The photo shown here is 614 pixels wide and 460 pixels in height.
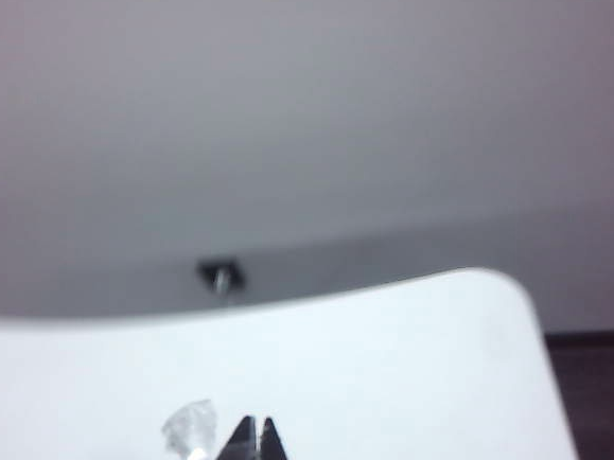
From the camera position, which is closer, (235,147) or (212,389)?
(212,389)

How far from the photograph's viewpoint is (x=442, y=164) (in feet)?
2.453

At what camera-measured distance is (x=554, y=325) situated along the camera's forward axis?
1056mm

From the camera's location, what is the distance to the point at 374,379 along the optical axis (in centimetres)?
42.8

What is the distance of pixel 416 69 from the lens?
0.641 metres

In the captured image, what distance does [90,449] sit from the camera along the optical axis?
1.482 feet

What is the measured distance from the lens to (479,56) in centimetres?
62.3

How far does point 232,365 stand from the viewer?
481 mm

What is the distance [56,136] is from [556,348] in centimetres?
113.8

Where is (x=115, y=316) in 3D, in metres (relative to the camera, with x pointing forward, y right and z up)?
(1.136, -0.454, -0.205)

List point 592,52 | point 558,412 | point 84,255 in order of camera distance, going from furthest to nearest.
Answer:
point 84,255 → point 592,52 → point 558,412

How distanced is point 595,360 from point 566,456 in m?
0.906

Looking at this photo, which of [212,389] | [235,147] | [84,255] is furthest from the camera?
[84,255]

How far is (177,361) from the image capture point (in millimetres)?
503

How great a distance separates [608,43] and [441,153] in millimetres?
240

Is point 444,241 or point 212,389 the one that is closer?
point 212,389

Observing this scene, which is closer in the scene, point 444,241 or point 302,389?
point 302,389

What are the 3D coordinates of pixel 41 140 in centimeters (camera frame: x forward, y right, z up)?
(74.7, -40.9, 13.8)

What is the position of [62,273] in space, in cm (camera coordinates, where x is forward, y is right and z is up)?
(101.0, -51.4, -9.2)

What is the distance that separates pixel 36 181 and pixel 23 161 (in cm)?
4.4

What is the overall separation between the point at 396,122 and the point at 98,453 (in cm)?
54.8

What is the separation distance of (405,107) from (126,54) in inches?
15.01

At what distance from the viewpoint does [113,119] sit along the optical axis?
2.345 feet
